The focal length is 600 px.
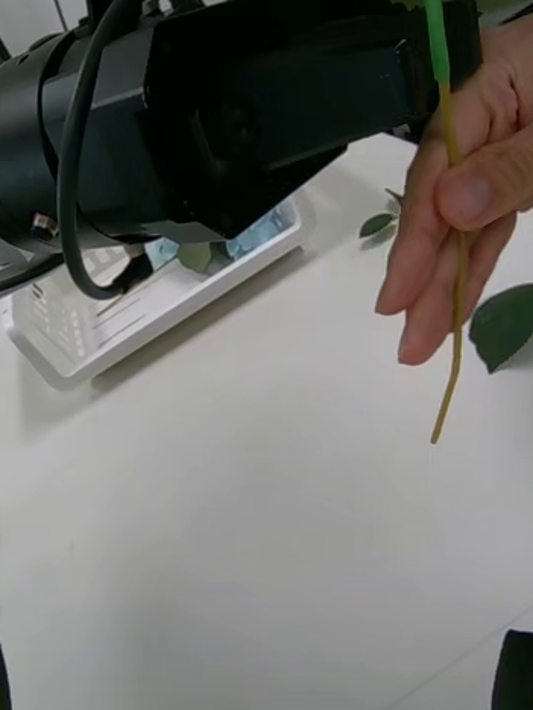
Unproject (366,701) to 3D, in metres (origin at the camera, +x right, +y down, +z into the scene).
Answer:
(0.060, 0.208, 0.358)

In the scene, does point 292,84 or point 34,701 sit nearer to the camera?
point 292,84

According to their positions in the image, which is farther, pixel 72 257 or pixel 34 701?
pixel 34 701

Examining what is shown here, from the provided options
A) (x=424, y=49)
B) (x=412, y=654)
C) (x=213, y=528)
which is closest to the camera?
(x=424, y=49)

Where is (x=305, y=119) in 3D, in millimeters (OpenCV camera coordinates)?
(12, -72, 182)

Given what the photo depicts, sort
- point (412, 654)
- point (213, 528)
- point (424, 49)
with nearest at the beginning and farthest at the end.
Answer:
point (424, 49)
point (412, 654)
point (213, 528)

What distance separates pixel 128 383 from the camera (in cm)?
68.8

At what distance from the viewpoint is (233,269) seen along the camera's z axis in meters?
0.680

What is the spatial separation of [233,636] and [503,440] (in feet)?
0.785

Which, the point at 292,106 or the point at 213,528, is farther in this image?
the point at 213,528

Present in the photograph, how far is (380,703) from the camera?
354 millimetres

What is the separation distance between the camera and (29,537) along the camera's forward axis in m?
0.580

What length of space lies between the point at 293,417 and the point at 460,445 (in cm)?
15.0

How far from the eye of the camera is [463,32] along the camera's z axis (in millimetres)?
189

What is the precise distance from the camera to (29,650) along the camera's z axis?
488mm

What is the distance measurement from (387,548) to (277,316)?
30.3 cm

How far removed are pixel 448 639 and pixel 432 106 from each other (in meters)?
0.316

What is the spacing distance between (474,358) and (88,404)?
0.430 meters

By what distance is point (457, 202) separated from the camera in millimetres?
185

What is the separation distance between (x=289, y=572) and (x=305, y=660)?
0.064m

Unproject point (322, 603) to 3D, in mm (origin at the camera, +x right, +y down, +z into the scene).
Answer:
(38, 171, 411)

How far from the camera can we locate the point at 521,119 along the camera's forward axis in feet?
0.650

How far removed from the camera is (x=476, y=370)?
49.0cm
